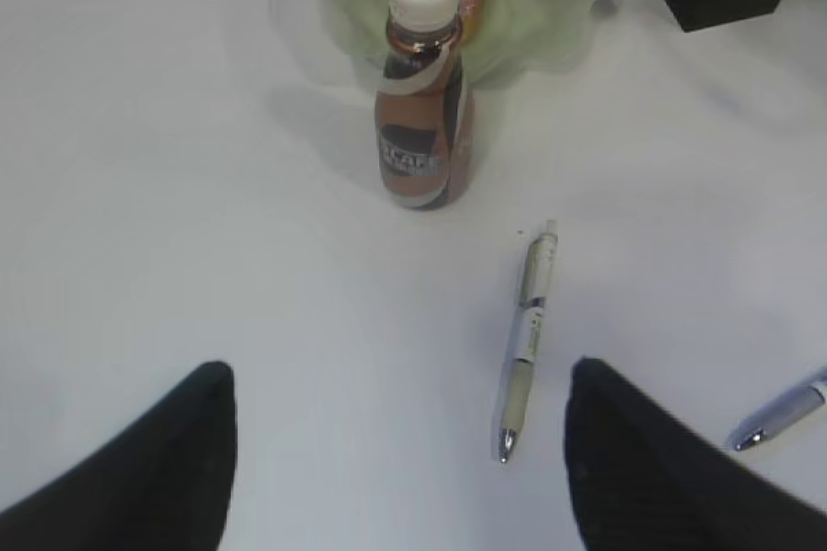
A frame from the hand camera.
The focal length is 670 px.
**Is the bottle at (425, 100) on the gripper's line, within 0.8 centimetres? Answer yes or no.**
No

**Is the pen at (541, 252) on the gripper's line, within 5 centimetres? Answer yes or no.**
No

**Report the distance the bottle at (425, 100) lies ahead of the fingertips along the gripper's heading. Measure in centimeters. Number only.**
24.4

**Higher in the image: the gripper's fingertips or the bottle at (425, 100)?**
The bottle at (425, 100)

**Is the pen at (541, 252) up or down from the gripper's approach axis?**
down

